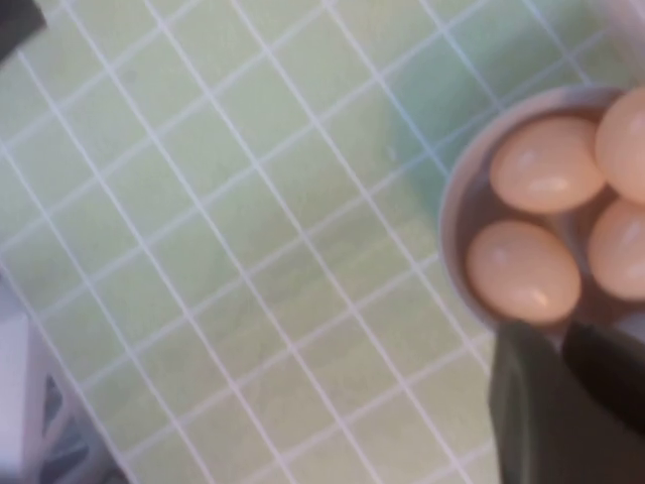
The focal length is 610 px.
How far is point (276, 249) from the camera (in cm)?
33.4
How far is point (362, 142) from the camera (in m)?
0.323
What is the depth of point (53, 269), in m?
0.361
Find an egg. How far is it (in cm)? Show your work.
Pixel: (545, 171)
Opposite edges: (538, 121), (552, 213)
Size in pixels = sqrt((552 - 538)^2 + (213 - 121)^2) = 93 px
Real size ≈ 4.2 cm
Depth = focal length * real size / size in pixels = 610 * 4.2 / 93 = 27.5 cm
